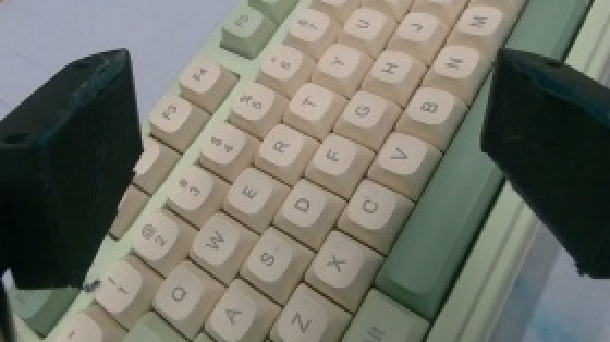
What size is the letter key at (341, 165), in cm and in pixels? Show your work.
Actual span ≈ 1.6 cm
Opposite edges: (316, 150), (359, 176)
Span in the image = √((359 − 316)² + (176 − 150)²) = 50 px
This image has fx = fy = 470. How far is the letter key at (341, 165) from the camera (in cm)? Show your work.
Depth = focal length × actual span ÷ span in the image = 470 × 1.6 ÷ 50 = 15.0 cm
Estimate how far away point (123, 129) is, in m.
0.098
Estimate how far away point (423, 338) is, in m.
0.126
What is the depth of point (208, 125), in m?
0.180
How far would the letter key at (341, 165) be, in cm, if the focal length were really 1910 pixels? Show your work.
Depth = focal length × actual span ÷ span in the image = 1910 × 1.6 ÷ 50 = 61.1 cm
